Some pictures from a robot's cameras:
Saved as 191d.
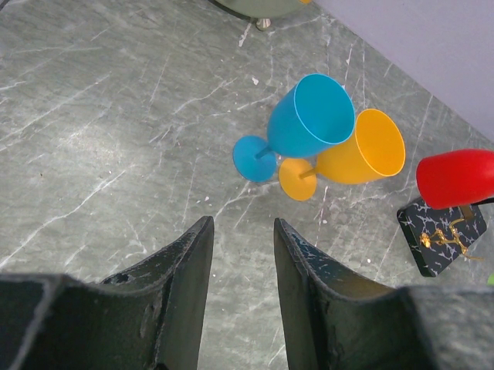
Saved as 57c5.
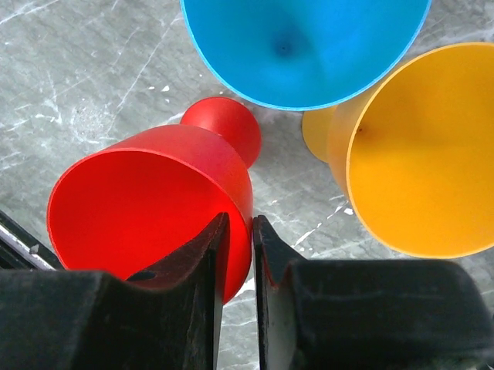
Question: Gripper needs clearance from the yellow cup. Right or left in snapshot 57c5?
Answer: Left

